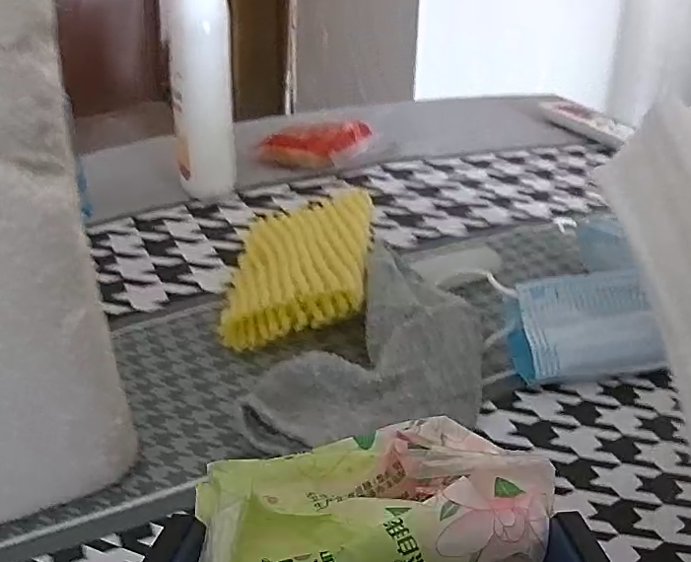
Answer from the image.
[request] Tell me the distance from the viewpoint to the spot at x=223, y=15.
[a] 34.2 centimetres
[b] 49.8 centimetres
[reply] [a]
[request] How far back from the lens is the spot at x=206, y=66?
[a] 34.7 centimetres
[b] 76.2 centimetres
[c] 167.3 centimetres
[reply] [a]
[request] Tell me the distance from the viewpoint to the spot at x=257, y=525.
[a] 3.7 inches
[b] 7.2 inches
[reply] [a]
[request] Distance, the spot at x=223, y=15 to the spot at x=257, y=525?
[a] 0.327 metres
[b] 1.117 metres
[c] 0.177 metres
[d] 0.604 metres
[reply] [a]
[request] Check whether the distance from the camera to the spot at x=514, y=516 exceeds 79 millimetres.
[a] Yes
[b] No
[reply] [a]
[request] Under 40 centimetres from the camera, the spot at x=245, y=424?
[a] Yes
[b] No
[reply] [a]
